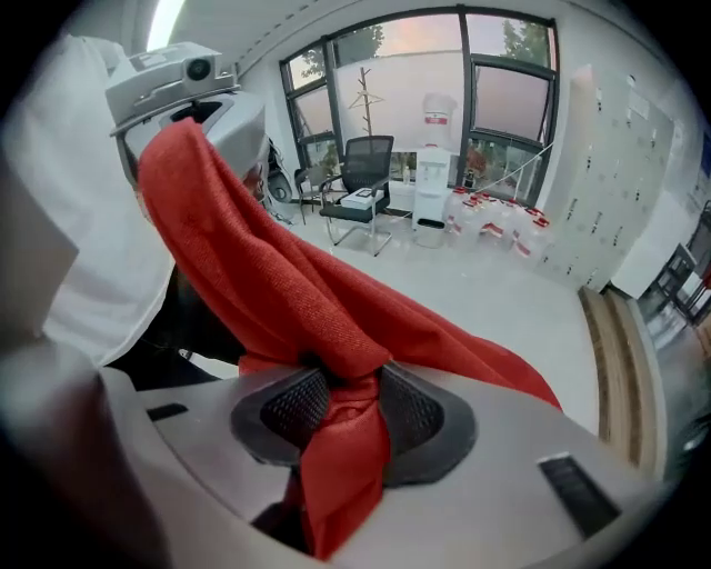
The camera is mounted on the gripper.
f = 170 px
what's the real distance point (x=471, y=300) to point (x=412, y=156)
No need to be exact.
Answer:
About 167 centimetres.
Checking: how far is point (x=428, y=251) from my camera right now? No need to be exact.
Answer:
About 146 centimetres.
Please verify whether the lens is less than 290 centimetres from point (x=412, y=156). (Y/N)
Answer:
Y.
